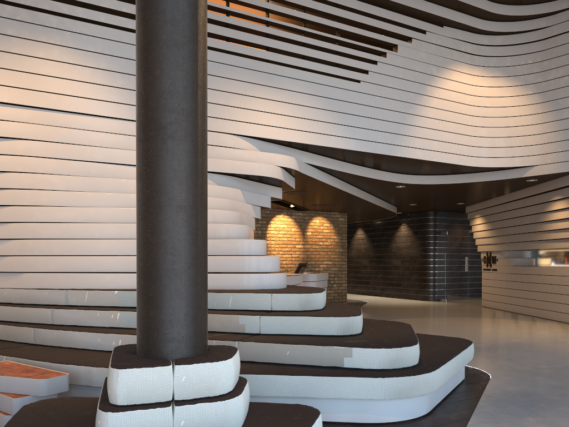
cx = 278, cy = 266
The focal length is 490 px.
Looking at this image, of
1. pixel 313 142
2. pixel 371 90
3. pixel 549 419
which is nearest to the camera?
pixel 549 419

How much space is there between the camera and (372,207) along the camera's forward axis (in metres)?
12.2

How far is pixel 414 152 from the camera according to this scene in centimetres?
804

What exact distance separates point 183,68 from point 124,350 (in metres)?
1.52

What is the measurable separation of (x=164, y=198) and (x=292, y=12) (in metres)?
5.59

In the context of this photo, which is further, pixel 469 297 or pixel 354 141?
pixel 469 297

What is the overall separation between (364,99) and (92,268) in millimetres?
4798

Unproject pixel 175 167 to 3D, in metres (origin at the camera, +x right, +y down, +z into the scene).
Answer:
(-0.52, -0.50, 2.47)

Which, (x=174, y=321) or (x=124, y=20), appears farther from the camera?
(x=124, y=20)

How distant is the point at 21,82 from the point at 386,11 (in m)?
5.51

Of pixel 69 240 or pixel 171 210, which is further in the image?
pixel 69 240

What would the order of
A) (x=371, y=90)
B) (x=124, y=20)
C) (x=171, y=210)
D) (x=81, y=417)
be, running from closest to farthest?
(x=171, y=210), (x=81, y=417), (x=124, y=20), (x=371, y=90)

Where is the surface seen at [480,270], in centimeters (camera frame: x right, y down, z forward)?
(550, 11, 1333)

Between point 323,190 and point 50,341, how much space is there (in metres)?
5.88

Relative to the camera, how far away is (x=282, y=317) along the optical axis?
4262 millimetres

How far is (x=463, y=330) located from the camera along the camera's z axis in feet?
27.8

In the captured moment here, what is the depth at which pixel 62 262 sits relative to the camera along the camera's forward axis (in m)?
5.25

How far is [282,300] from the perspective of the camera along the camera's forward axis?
451cm

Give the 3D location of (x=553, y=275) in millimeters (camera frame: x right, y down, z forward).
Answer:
(5767, 188, 10299)

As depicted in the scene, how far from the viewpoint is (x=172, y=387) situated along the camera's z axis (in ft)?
7.60

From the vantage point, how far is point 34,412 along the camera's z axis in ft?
8.99

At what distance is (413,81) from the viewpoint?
8.04m

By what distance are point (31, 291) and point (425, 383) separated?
4086 mm
